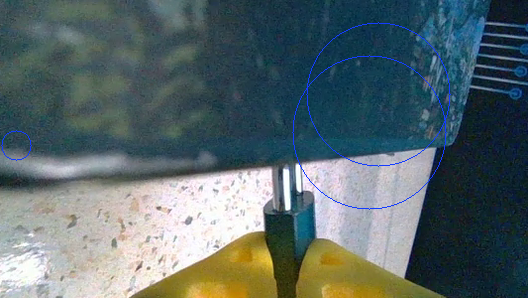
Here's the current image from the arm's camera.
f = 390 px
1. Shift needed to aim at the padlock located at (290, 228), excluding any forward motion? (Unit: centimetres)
0.1 centimeters right, 1.4 centimeters up
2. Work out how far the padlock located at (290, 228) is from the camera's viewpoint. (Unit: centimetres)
8.4 centimeters
